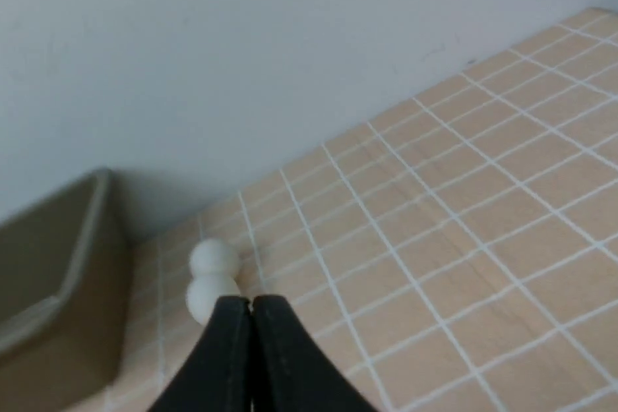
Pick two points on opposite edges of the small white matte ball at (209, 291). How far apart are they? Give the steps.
True size ≈ 3.7 cm
Opposite edges: (189, 310), (228, 276)
Apparent size = sqrt((228 - 189)^2 + (310 - 276)^2) = 52 px
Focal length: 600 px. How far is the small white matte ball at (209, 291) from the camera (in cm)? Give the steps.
Depth = focal length * true size / apparent size = 600 * 3.7 / 52 = 42.7 cm
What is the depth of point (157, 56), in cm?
55.0
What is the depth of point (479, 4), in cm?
54.7
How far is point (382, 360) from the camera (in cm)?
34.5
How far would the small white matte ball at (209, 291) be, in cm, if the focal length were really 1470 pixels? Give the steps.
Depth = focal length * true size / apparent size = 1470 * 3.7 / 52 = 104.6 cm
